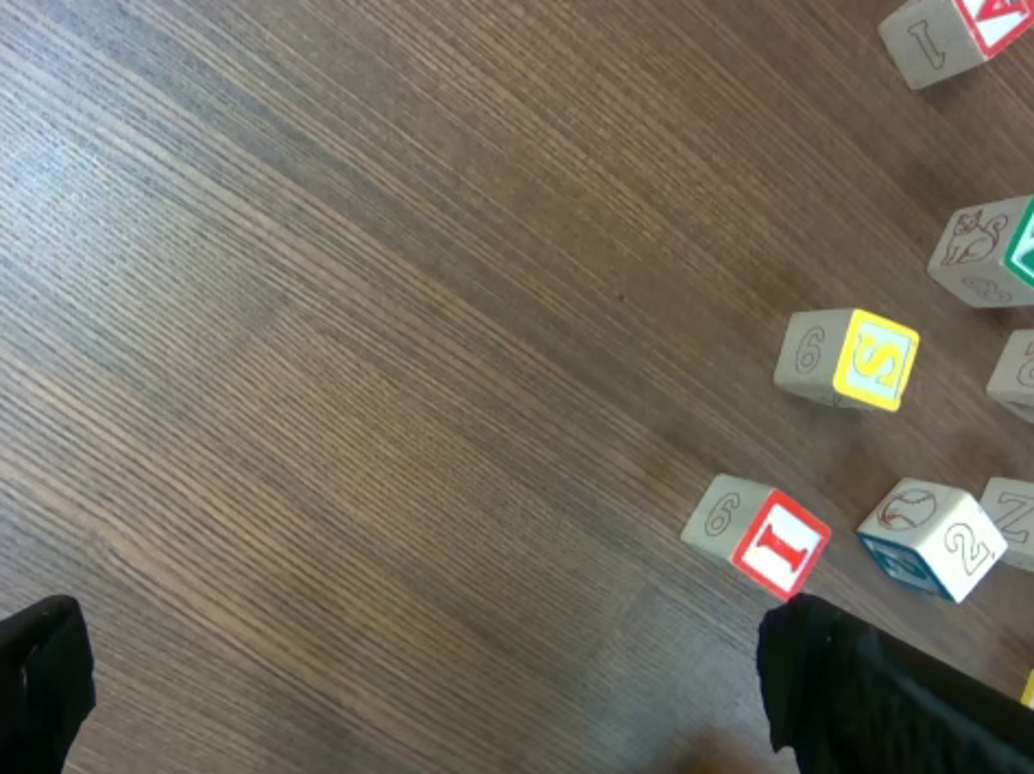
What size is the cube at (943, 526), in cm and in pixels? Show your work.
Real span ≈ 4.2 cm
Endpoints: (895, 579), (971, 497)
Apparent span = √((971 - 895)² + (579 - 497)²) = 112 px
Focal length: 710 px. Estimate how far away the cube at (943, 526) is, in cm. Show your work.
Depth = focal length × real span / apparent span = 710 × 4.2 / 112 = 26.6 cm
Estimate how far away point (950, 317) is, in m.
0.29
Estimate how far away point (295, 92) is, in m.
0.23
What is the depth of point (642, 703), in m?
0.26
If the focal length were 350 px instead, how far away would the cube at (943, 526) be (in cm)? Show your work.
Depth = focal length × real span / apparent span = 350 × 4.2 / 112 = 13.1 cm
